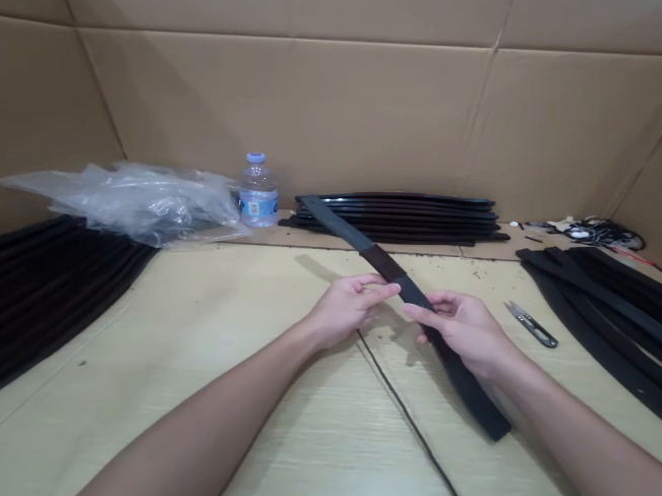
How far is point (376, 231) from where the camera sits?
0.623m

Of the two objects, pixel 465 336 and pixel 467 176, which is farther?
pixel 467 176

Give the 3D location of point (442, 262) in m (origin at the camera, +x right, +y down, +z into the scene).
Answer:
(0.202, 0.035, 0.574)

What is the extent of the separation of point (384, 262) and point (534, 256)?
34.9 cm

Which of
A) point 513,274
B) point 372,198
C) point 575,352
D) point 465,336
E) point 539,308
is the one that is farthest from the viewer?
point 372,198

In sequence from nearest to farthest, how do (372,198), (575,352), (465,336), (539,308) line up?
(465,336), (575,352), (539,308), (372,198)

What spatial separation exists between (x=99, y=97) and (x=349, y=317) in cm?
72.5

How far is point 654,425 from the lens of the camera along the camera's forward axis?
327 mm

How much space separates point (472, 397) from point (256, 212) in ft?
1.690

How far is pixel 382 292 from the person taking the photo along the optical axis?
38.6 centimetres

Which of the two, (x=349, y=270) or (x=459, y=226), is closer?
(x=349, y=270)

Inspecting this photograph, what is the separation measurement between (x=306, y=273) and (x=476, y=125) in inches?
18.87

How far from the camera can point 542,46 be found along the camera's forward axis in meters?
0.428

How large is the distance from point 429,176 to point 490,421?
0.525 meters

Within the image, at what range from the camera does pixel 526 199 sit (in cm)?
65.6

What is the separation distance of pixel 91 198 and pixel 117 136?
0.833 ft

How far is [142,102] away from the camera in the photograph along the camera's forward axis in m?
0.620

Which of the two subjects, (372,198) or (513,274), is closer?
(513,274)

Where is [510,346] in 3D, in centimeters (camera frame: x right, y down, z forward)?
(17.0, 12.1, 31.1)

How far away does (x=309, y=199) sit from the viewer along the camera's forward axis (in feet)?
1.513

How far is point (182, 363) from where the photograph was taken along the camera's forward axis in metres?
0.416

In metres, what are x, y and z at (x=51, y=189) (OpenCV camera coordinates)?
(-0.446, -0.130, 0.552)

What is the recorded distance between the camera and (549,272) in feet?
1.741
